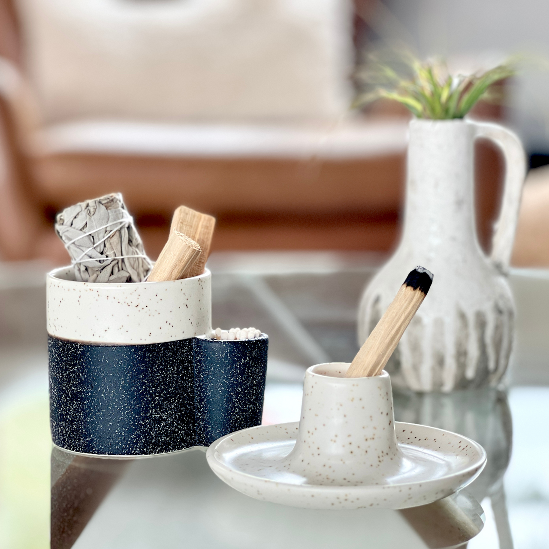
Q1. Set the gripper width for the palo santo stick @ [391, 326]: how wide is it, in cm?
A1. Around 1.3 cm across.

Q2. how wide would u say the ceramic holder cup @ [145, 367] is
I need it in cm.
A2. Maybe 11.6 cm.

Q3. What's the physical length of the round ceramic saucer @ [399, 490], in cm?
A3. Roughly 12.8 cm.

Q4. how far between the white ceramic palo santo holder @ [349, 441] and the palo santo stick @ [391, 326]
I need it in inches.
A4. ~2.4 in

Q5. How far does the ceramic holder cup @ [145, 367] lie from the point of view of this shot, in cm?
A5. Roughly 63.2 cm from the viewpoint.

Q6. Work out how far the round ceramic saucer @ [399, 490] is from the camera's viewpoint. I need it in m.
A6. Around 0.536 m.

